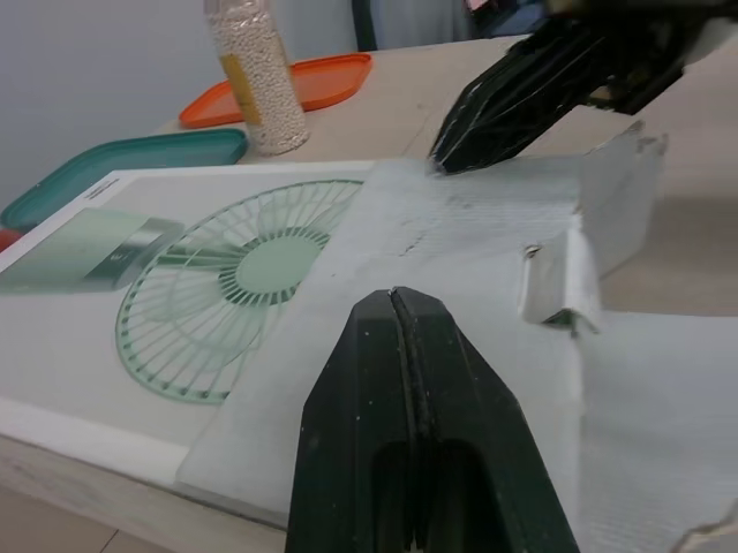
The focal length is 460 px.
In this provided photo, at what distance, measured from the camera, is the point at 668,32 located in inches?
5.92

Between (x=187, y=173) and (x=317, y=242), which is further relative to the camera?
(x=187, y=173)

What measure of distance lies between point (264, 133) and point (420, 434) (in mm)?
411

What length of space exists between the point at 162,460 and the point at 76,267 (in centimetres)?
11.7

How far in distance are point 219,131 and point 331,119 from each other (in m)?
0.121

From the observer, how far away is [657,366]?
0.611 feet

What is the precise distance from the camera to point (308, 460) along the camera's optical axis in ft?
0.193

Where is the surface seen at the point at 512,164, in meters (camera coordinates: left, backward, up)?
(-0.055, -0.175, 0.044)

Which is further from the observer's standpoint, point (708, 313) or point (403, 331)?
point (708, 313)

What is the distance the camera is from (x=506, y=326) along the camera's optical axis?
0.109 metres

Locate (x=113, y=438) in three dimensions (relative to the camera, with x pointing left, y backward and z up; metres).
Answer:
(0.066, -0.115, -0.041)

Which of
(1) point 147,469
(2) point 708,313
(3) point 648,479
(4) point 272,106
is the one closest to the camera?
(1) point 147,469

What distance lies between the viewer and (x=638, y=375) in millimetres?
185

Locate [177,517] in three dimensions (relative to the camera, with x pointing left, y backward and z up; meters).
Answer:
(0.050, -0.115, -0.062)

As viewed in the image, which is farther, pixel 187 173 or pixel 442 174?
pixel 187 173

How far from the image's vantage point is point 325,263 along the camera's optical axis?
0.150 metres

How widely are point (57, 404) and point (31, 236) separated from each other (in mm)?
127

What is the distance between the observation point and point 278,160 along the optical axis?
42.5 centimetres

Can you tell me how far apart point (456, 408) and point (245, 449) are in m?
0.056

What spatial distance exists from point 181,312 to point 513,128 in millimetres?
137

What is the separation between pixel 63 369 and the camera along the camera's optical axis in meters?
0.140

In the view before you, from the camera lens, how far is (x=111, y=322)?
0.506 feet

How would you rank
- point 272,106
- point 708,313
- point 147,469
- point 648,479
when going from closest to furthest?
point 147,469
point 648,479
point 708,313
point 272,106
